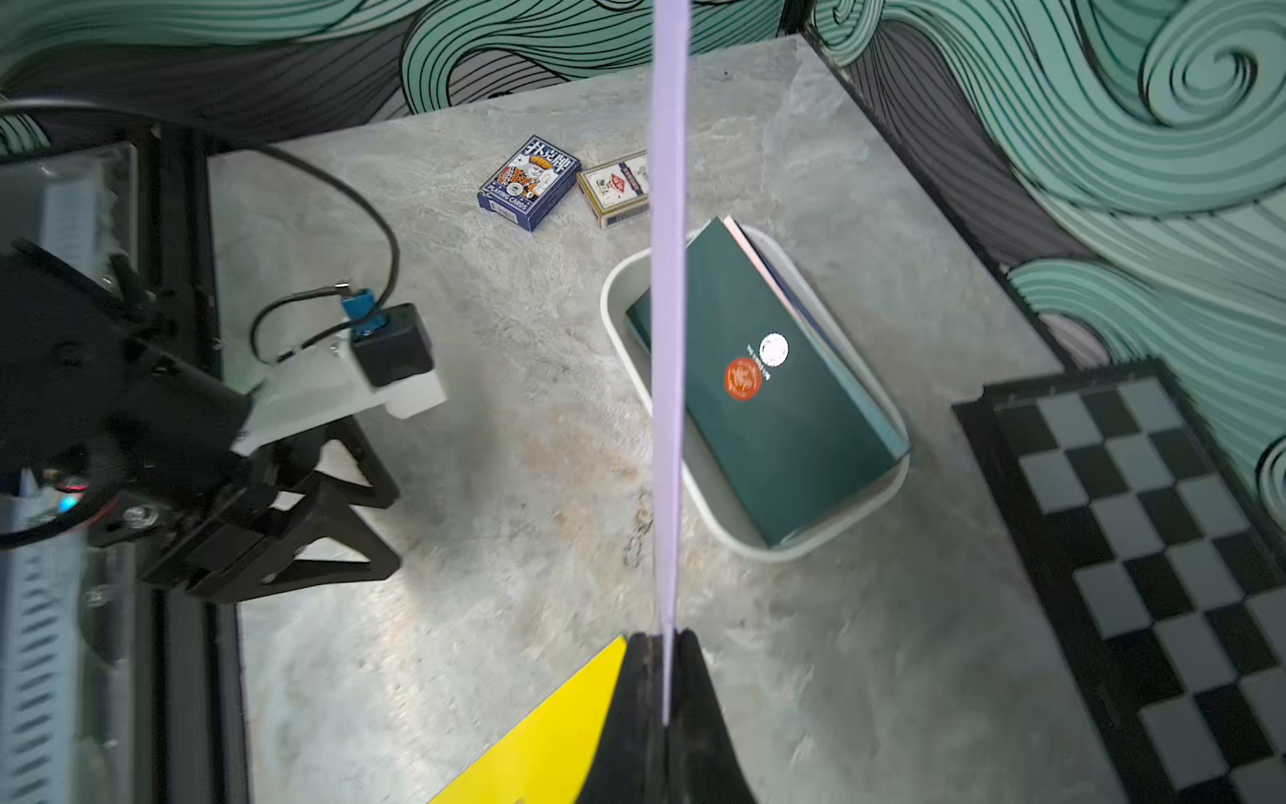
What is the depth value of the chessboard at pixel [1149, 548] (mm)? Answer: Its depth is about 342 mm.
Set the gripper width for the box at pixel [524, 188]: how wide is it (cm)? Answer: I'd put it at 6.8 cm.
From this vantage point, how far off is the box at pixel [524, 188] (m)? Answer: About 0.456 m.
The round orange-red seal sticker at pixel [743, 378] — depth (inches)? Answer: 13.7 in, roughly.
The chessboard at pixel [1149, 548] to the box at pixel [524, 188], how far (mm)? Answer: About 603 mm.
